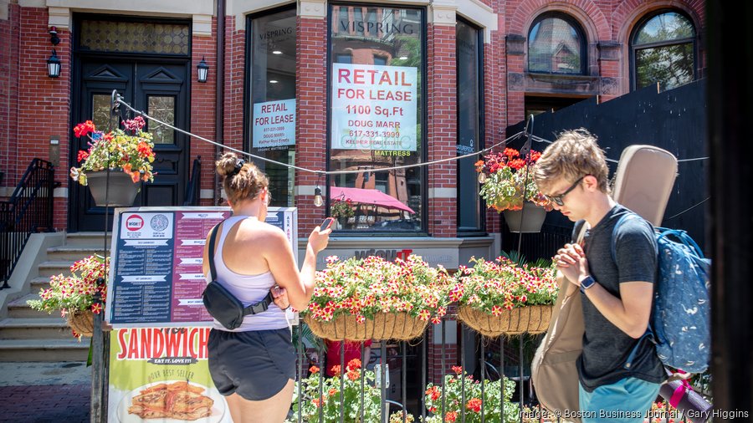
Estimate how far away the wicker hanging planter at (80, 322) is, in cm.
384.4
